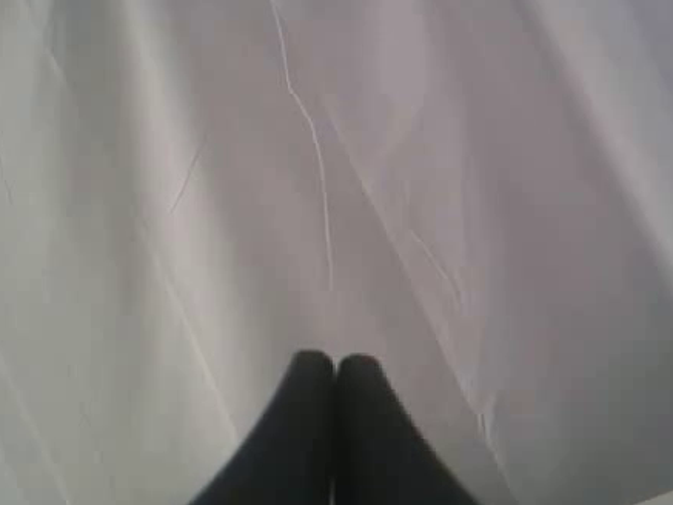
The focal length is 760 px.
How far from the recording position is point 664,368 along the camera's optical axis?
790mm

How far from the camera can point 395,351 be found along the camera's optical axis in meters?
0.800

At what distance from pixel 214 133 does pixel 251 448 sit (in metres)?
0.719

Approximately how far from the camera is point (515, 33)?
0.763 m

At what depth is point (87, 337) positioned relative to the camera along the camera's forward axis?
80.8cm

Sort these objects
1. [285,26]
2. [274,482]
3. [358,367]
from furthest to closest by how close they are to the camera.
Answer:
[285,26], [358,367], [274,482]

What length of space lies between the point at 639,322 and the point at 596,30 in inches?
11.79

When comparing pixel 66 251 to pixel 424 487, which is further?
pixel 66 251

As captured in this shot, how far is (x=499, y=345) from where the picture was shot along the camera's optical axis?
0.798 meters

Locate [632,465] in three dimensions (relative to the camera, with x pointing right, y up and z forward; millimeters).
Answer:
(301, -217, 794)

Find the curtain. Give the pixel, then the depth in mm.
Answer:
[230, 105], 780 mm

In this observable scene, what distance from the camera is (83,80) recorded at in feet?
2.571

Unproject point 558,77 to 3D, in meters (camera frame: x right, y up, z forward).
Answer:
(0.225, 0.177, 0.763)

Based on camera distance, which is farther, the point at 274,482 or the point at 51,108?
the point at 51,108

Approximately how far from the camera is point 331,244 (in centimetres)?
79.0

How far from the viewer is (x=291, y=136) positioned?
2.568ft

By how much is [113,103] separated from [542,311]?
1.624 feet

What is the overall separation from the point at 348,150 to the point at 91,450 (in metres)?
0.417
